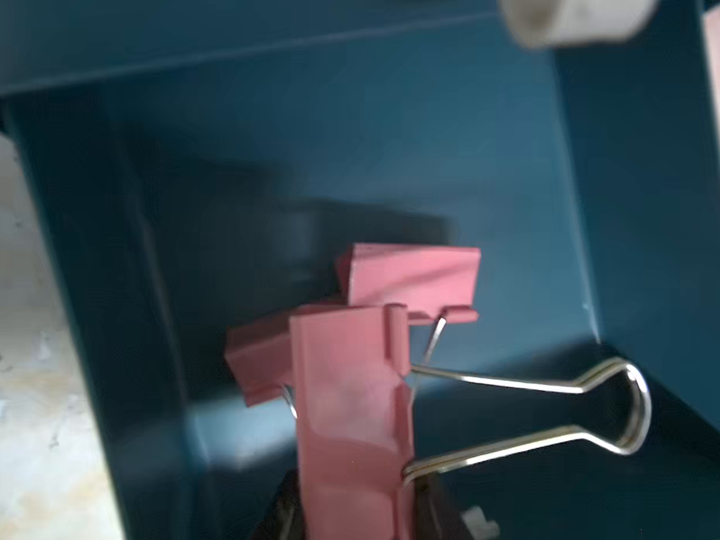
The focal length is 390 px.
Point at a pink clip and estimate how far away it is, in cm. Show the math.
Pixel: (351, 347)
Edge pixels: (298, 445), (412, 437)
Size in pixels = √((412 - 298)² + (445 - 437)²) = 114 px
Physical size ≈ 2.5 cm
Distance = focal length × physical size / size in pixels = 390 × 2.5 / 114 = 8.6 cm
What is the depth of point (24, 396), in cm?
13.6
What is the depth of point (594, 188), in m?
0.160
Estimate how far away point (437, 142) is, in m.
0.158
